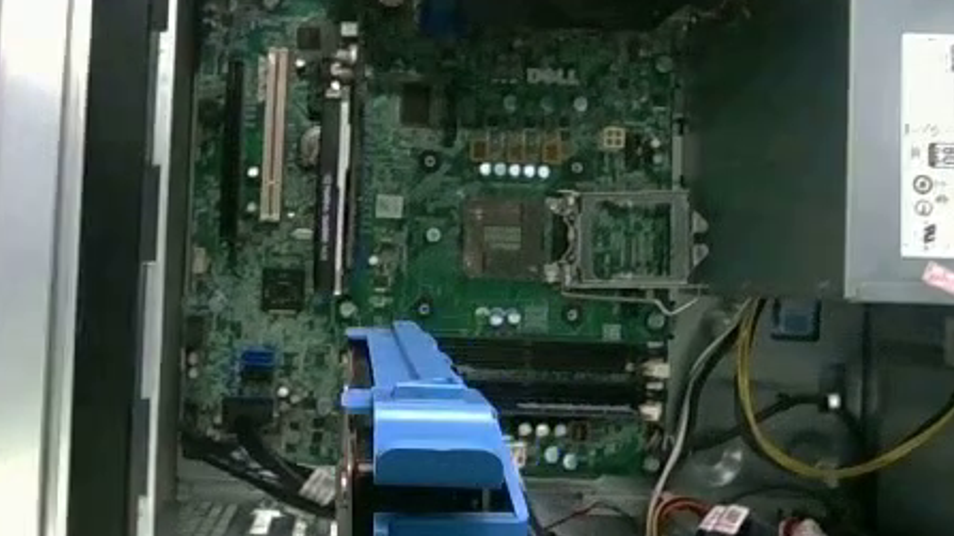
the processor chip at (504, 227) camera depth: 43 centimeters.
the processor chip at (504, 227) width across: 4 centimeters.
